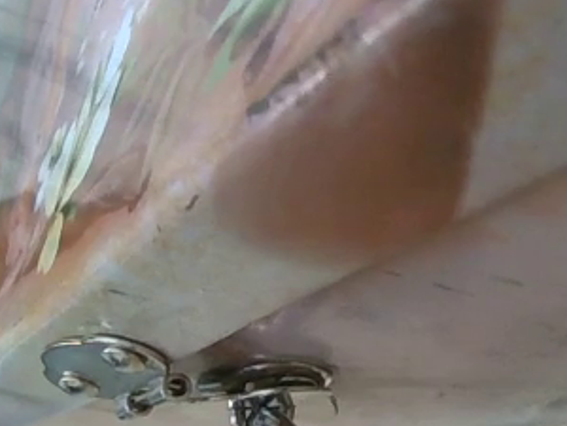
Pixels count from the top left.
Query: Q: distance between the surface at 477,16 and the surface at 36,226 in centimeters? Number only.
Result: 6.9
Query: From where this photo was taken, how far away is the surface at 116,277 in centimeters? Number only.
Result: 6.6
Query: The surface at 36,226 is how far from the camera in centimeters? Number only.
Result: 9.3
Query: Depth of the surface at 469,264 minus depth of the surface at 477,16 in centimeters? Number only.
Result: 2.6
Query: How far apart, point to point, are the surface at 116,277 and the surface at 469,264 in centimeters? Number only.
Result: 3.1
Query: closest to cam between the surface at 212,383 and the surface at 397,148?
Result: surface at 397,148
